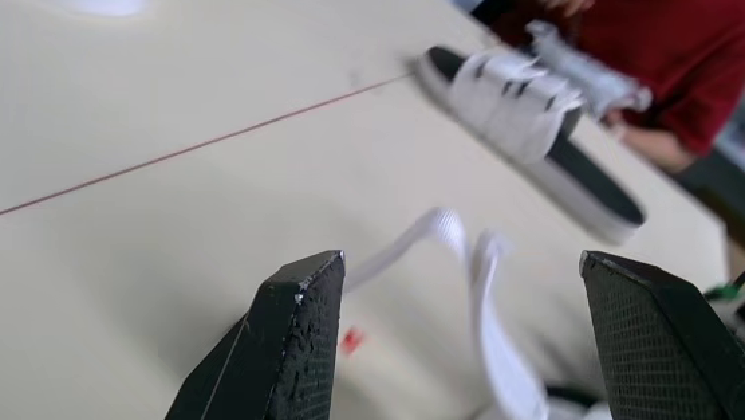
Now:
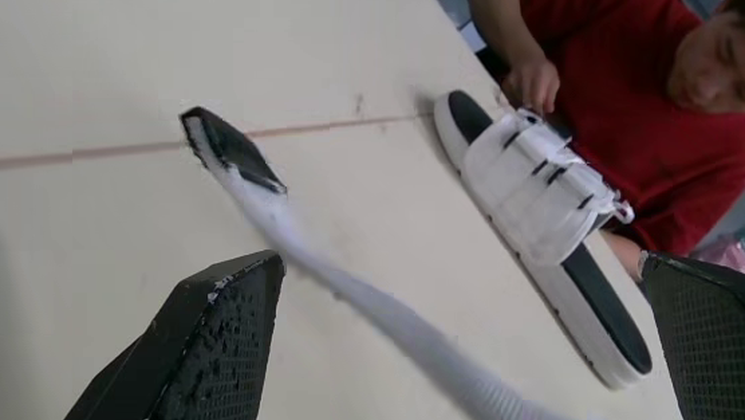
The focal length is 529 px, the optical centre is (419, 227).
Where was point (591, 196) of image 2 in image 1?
[553, 98]
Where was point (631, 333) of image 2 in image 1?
[624, 195]
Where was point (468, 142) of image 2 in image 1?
[448, 84]
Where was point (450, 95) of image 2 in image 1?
[429, 52]
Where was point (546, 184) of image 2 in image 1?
[515, 99]
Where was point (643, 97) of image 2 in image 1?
out of view
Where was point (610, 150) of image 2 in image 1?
[617, 55]
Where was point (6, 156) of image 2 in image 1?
[143, 162]
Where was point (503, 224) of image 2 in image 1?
[491, 140]
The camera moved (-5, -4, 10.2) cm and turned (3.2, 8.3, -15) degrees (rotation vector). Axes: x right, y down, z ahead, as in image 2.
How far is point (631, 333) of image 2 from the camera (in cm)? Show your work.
Match in image 1: (624, 195)
Lens distortion: small
Corrected for the turn = (624, 195) rotated by (-3.2, -8.3, 15) degrees = (538, 267)
Shift in x = 538 - 631 = -93 px
Pixels from centre = 538 - 419 = 119 px
Depth = (focal length * move right - pixels from centre * move ahead) / shift = (529 * (-5) - 119 * 10.2) / (-93) = (-2645 - 1213.8) / (-93) = -3858.8 / (-93) = 41.5 cm
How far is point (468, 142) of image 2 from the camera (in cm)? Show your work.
Match in image 1: (448, 84)
Lens distortion: small
Corrected for the turn = (448, 84) rotated by (-3.2, -8.3, 15) degrees = (404, 118)
Shift in x = 404 - 468 = -64 px
Pixels from centre = 404 - 419 = -15 px
Depth = (focal length * move right - pixels from centre * move ahead) / shift = (529 * (-5) - (-15) * 10.2) / (-64) = (-2645 - (-153)) / (-64) = -2492 / (-64) = 38.9 cm
